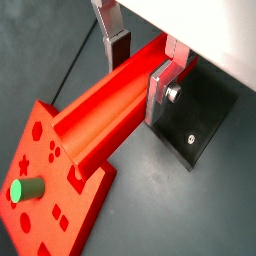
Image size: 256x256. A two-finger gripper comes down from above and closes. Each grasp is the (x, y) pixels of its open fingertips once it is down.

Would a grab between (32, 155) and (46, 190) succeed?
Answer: No

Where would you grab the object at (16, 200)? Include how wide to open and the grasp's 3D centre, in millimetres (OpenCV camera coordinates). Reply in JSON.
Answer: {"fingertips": [[31, 170], [31, 206]], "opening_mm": 54, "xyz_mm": [-191, 91, 316]}

